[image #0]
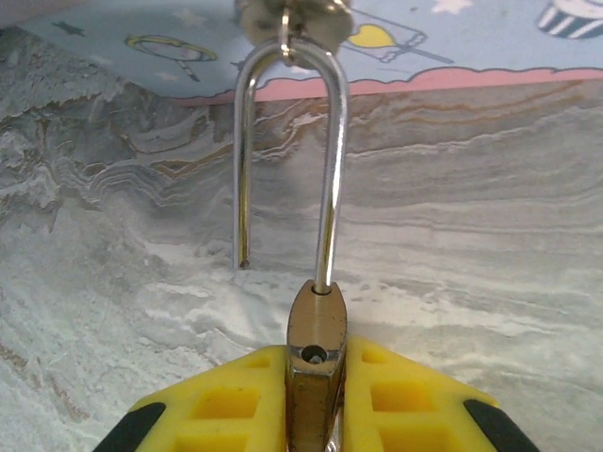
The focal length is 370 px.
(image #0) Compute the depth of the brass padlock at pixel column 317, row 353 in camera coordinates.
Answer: In camera coordinates, the brass padlock at pixel column 317, row 353 has a depth of 0.076 m.
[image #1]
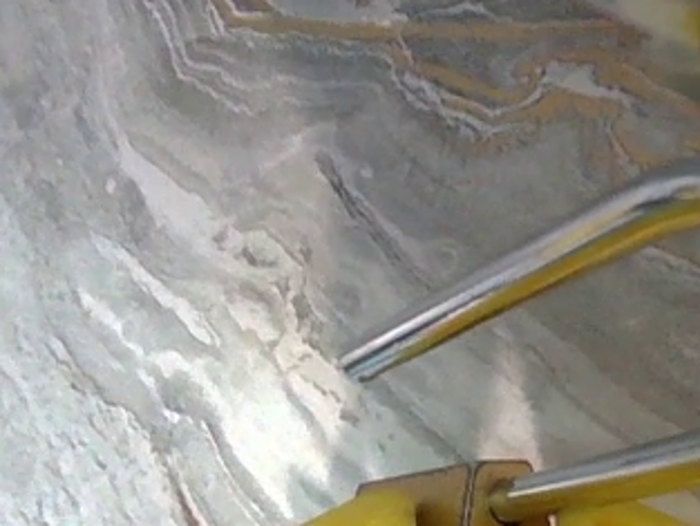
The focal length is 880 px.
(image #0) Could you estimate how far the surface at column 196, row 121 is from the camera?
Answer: The depth of the surface at column 196, row 121 is 0.139 m.
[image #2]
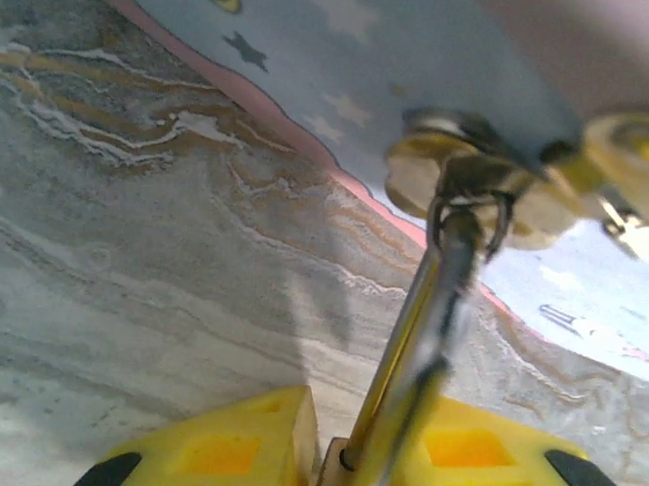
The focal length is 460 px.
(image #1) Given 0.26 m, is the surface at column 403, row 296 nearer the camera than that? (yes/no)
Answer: yes
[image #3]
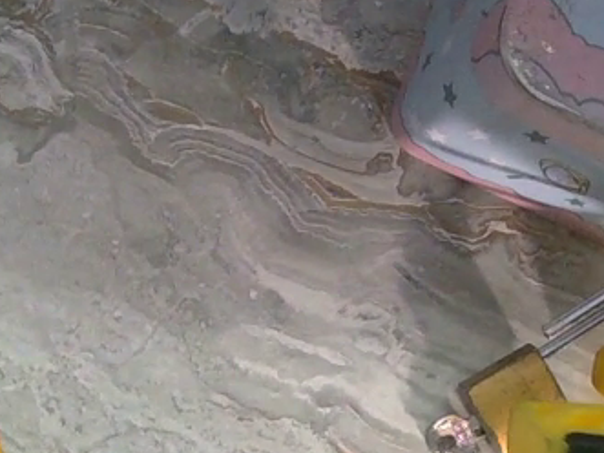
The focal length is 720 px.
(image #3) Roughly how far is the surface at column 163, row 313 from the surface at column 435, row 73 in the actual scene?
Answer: From the surface at column 163, row 313 to the surface at column 435, row 73 it is 0.100 m.
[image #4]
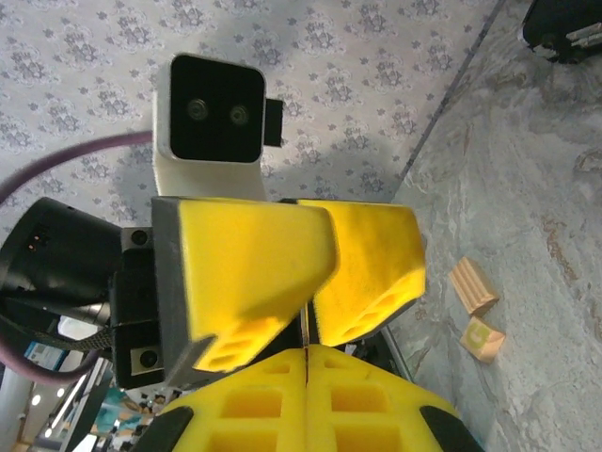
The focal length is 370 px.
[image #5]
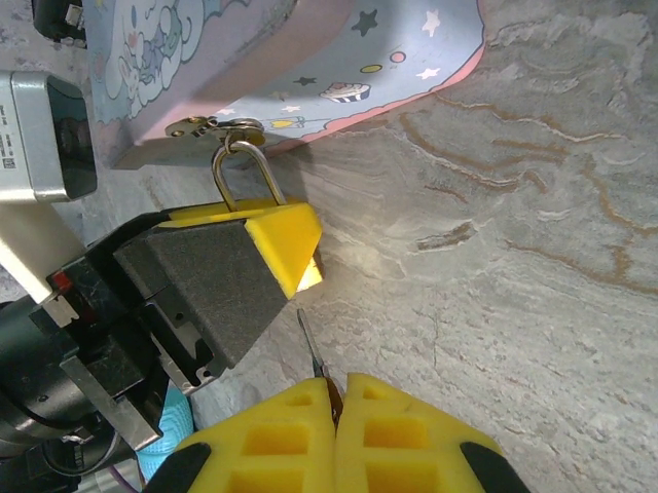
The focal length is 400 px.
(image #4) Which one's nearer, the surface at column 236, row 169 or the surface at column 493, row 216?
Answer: Of the two, the surface at column 236, row 169 and the surface at column 493, row 216, the one nearest the camera is the surface at column 236, row 169.
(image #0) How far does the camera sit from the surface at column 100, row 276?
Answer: The surface at column 100, row 276 lies at roughly 0.160 m from the camera.
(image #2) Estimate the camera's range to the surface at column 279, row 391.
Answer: Measured from the camera, the surface at column 279, row 391 is 0.085 m away.
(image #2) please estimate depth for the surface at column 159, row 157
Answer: The distance between the lens and the surface at column 159, row 157 is 0.075 m.
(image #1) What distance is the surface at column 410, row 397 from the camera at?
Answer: Looking through the camera, the surface at column 410, row 397 is about 0.113 m away.
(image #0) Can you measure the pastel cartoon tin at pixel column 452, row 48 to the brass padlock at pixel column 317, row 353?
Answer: The distance separating the pastel cartoon tin at pixel column 452, row 48 and the brass padlock at pixel column 317, row 353 is roughly 0.071 m.
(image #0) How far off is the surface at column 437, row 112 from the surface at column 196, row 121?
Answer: distance from the surface at column 196, row 121 to the surface at column 437, row 112 is roughly 0.088 m
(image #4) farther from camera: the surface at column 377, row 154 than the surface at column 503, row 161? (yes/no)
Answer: yes
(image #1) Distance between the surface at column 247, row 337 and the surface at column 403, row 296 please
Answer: Measured point to point, the surface at column 247, row 337 and the surface at column 403, row 296 are 0.028 m apart.
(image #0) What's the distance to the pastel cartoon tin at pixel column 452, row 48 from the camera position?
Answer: The camera's distance to the pastel cartoon tin at pixel column 452, row 48 comes out to 0.079 m.
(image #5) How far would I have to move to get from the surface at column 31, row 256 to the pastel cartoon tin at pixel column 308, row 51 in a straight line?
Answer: Measured in 3D, the distance from the surface at column 31, row 256 to the pastel cartoon tin at pixel column 308, row 51 is 0.117 m.
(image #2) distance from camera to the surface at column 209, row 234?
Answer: The estimated depth of the surface at column 209, row 234 from the camera is 0.080 m.
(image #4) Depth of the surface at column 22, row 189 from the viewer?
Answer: Along the camera's viewing axis, the surface at column 22, row 189 is 0.629 m out.
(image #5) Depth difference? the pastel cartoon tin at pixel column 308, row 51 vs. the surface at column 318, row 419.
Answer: Depth-wise, the pastel cartoon tin at pixel column 308, row 51 exceeds the surface at column 318, row 419 by 0.028 m.
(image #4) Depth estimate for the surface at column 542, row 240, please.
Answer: Along the camera's viewing axis, the surface at column 542, row 240 is 0.321 m out.
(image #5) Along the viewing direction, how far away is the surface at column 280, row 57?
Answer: The surface at column 280, row 57 is at a depth of 0.099 m.
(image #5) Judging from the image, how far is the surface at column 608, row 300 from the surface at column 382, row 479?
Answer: The vector from the surface at column 608, row 300 to the surface at column 382, row 479 has a length of 0.085 m.
